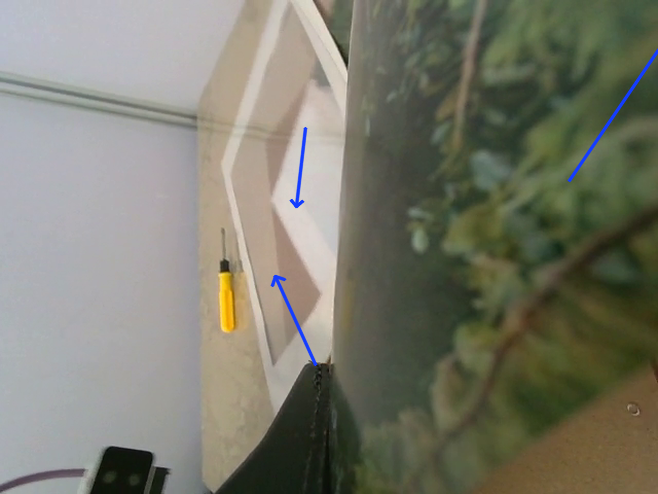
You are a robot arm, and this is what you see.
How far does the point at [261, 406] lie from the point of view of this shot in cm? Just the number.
45.8

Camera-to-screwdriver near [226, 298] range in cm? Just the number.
55.4

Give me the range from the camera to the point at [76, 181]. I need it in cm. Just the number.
71.6

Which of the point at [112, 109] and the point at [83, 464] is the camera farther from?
point at [112, 109]

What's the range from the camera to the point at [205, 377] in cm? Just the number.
67.7

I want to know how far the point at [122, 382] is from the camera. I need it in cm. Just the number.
68.2

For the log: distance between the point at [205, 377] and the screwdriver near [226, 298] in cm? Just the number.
20.5

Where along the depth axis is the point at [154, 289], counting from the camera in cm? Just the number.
74.2

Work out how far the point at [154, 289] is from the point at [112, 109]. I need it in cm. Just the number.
35.4

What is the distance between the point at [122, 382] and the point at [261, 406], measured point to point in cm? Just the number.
35.9

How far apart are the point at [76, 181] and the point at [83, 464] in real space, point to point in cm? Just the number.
47.4

